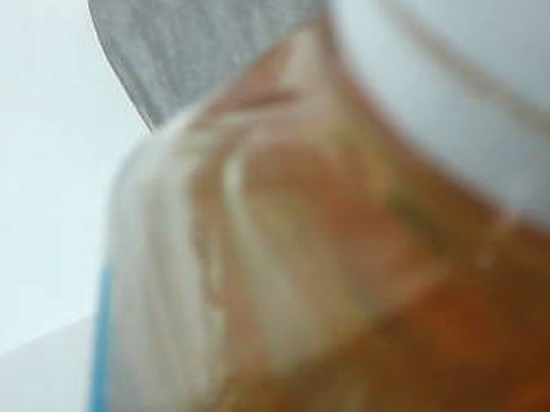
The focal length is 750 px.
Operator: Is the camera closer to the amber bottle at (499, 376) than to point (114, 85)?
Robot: yep
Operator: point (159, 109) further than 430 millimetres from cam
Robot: yep
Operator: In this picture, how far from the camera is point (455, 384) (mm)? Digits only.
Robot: 129
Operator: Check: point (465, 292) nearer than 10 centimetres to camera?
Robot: nope
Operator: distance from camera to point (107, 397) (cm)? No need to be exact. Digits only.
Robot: 11
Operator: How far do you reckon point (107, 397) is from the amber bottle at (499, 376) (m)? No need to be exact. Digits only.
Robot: 0.07
